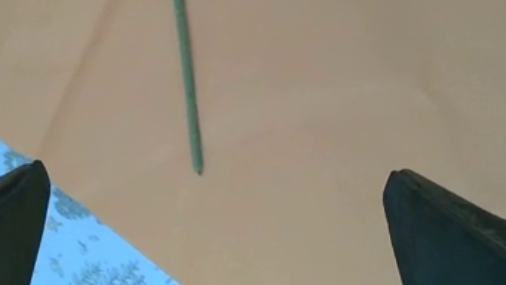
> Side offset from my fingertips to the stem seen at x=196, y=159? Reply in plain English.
For the fingers to line up with the stem seen at x=196, y=159, the hand should shift 1.3 cm to the left.
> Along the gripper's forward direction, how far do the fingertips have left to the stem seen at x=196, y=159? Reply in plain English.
In the gripper's forward direction, the gap from the tips to the stem seen at x=196, y=159 measures 11.3 cm.
